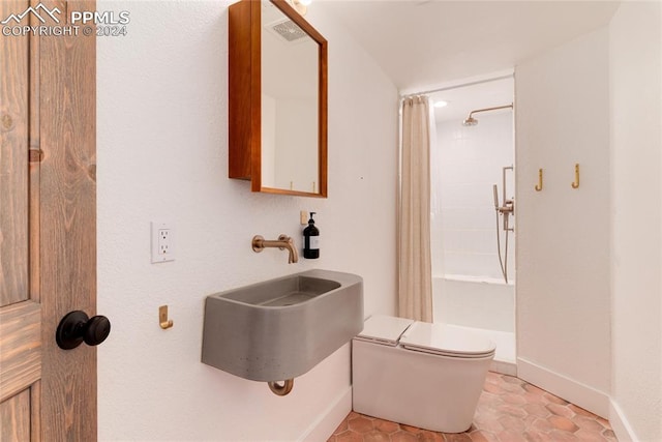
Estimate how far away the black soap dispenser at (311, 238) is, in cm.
154.5
